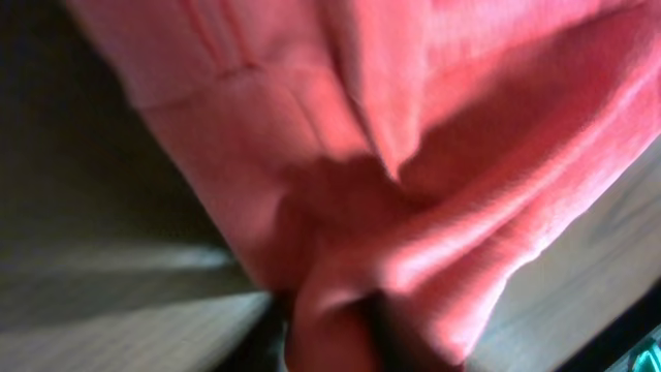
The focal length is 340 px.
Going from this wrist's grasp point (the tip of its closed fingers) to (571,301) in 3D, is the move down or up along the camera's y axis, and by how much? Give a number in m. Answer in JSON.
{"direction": "down", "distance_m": 0.041}

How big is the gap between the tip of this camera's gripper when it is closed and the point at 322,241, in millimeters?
18

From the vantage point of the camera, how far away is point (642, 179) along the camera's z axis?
0.579 feet

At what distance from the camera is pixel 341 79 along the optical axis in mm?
82

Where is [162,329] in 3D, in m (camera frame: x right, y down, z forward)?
(-0.047, 0.039, 0.092)

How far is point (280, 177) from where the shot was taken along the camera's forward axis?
0.279ft

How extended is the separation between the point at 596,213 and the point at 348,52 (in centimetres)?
16.9

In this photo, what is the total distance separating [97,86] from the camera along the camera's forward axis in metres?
0.061

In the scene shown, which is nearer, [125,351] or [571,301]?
[125,351]

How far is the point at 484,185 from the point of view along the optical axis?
0.116m

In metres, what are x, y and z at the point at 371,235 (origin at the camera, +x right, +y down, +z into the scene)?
(0.011, 0.015, 0.101)

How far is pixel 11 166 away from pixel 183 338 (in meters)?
0.061

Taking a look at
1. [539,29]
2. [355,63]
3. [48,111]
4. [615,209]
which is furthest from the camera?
[615,209]

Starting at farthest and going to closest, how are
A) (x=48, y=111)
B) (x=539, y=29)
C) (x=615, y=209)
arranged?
(x=615, y=209) > (x=539, y=29) > (x=48, y=111)

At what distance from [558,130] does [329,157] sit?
0.303 ft

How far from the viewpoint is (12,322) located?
0.074 metres

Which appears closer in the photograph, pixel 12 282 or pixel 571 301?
pixel 12 282

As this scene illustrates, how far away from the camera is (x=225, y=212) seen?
0.270 feet

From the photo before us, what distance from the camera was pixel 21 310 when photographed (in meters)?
0.074

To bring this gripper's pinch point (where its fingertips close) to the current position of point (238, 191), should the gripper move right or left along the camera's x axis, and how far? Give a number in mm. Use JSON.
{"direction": "left", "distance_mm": 22}

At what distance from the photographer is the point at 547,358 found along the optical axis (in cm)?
25.1

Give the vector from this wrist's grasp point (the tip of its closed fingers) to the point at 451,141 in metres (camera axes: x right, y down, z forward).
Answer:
(0.039, -0.048, 0.013)

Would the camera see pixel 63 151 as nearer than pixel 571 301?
Yes

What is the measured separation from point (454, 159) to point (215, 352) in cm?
9.8

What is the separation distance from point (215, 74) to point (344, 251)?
5.7 cm

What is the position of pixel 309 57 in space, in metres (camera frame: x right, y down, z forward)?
(-0.005, -0.030, 0.077)

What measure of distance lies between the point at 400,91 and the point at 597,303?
0.254 m
